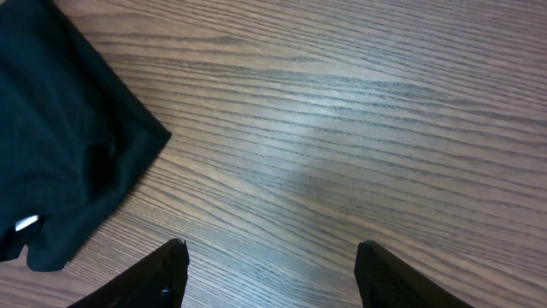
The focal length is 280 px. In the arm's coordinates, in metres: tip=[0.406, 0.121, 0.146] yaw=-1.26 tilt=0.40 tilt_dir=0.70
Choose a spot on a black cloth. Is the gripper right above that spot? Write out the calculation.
Black cloth: at (84, 139)
Where the gripper would land: (299, 182)
Error right in the picture ≈ -0.195 m
Error up in the picture ≈ 0.037 m
Picture right, in the arm's axes = (cos(yaw), sin(yaw)) = (cos(-1.26), sin(-1.26)) = (0.306, -0.952)
Picture up, in the arm's axes = (-sin(yaw), cos(yaw)) = (0.952, 0.306)
Move = error right × picture right + error up × picture up = -0.195 × (0.306, -0.952) + 0.037 × (0.952, 0.306) = (-0.024, 0.197) m
New position = tip + move = (0.406, 0.121) + (-0.024, 0.197) = (0.382, 0.318) m
Distance to move = √((-0.024)² + 0.197²) = 0.198 m
Lined up (within 0.02 m)? 0.198 ≥ 0.02, so no
